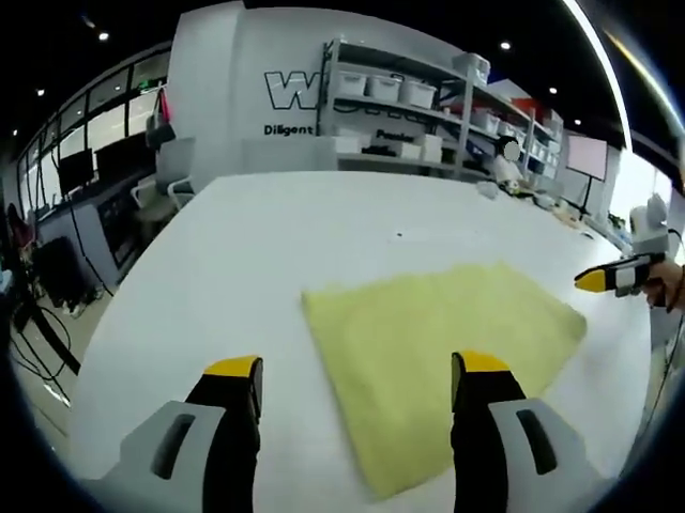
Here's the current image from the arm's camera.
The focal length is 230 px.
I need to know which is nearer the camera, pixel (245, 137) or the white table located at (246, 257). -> The white table located at (246, 257).
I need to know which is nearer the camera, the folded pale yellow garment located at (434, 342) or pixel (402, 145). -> The folded pale yellow garment located at (434, 342).
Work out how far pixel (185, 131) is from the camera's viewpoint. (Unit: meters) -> 1.552m.
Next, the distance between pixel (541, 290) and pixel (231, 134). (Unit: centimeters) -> 259.0cm.
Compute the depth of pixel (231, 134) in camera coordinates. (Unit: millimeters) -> 1890mm.
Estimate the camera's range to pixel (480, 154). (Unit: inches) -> 115.4in.
